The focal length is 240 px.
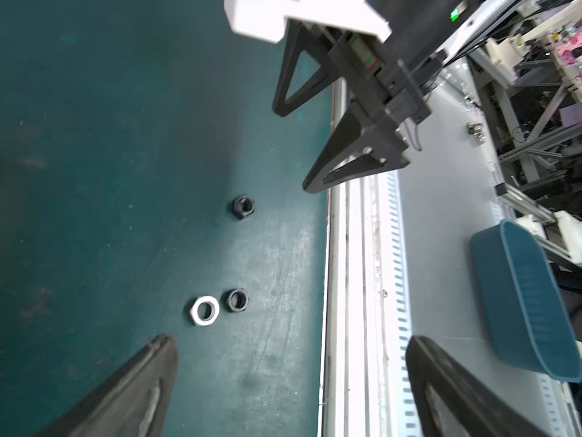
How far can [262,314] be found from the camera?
0.260 meters

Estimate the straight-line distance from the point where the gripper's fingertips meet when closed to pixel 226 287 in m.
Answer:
0.169

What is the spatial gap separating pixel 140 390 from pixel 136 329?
16.1 centimetres

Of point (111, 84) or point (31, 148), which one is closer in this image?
point (31, 148)

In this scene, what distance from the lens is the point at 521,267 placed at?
0.516m

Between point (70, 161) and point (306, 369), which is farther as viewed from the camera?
point (306, 369)

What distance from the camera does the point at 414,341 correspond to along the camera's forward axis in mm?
92

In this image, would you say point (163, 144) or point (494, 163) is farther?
point (494, 163)

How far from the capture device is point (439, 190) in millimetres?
506

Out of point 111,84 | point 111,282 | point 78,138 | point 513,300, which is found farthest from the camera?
point 513,300

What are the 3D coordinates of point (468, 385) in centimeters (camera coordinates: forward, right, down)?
(6.9, 4.9, 4.3)

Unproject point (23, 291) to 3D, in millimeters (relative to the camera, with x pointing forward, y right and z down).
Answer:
(183, -198, 50)

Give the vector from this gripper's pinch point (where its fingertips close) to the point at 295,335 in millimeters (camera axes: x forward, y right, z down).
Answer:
(173, 4, 71)

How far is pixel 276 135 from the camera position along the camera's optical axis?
13.68 inches

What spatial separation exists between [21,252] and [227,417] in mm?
206

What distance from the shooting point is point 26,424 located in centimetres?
16.5

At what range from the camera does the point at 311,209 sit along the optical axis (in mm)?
336

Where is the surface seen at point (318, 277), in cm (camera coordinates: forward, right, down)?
(30.7, 3.5, 6.8)

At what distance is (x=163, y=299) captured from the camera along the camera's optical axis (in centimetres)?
22.3

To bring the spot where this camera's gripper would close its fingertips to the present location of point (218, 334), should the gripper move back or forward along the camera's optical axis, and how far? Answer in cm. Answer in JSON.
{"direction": "forward", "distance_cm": 13.8}

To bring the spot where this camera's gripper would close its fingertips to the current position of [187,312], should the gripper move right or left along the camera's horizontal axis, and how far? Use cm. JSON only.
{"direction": "left", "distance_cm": 9.6}

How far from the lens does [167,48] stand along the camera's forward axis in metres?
0.307

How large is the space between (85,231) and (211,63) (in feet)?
0.829

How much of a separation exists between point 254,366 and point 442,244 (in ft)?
1.268

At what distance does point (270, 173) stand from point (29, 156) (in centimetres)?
22.7

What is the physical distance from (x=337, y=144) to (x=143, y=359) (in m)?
0.159

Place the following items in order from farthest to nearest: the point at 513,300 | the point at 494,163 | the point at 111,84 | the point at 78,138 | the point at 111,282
1. the point at 494,163
2. the point at 513,300
3. the point at 111,84
4. the point at 78,138
5. the point at 111,282
